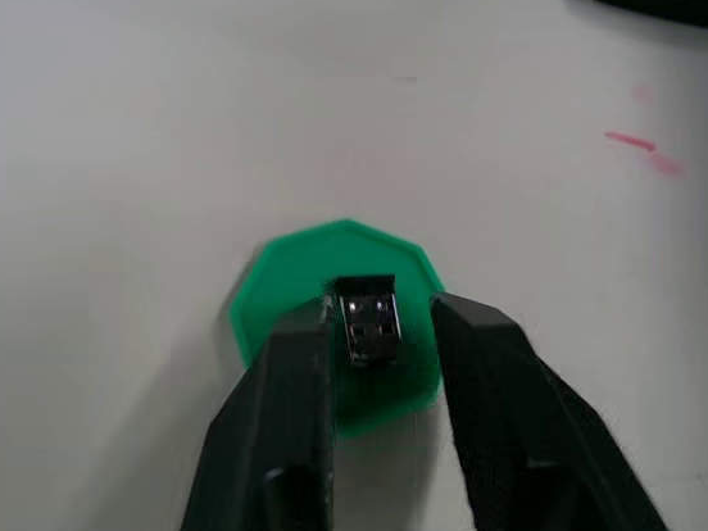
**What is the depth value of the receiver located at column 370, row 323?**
4.1 inches

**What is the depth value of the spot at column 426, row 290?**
4.5 inches

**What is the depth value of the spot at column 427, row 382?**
4.1 inches

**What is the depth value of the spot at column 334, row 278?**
4.4 inches

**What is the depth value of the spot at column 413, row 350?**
4.2 inches

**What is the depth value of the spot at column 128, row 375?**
4.3 inches

